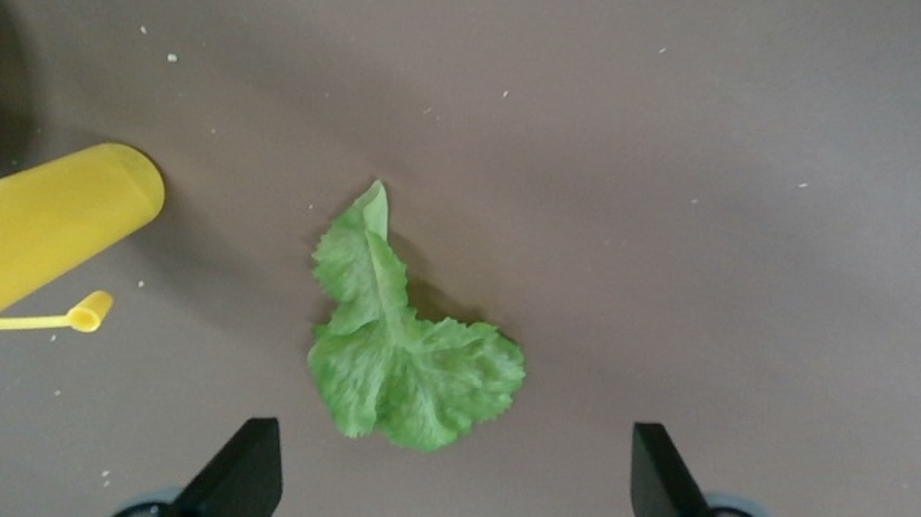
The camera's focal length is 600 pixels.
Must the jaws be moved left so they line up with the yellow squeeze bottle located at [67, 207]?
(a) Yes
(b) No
a
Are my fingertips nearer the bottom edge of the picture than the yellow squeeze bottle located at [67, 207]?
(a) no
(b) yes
b
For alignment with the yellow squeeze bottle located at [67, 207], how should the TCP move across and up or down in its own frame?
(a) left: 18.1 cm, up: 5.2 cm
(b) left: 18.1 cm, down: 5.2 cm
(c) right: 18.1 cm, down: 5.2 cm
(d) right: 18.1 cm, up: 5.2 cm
a
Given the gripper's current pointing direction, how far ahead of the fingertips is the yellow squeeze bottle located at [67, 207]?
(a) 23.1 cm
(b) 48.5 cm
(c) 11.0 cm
c
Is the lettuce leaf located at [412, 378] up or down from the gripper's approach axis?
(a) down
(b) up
a
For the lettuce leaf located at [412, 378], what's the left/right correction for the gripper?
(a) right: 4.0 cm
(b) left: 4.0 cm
b
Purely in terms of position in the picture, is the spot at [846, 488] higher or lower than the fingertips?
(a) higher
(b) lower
b
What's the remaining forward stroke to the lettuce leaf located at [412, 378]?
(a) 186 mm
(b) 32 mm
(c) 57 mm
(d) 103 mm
a
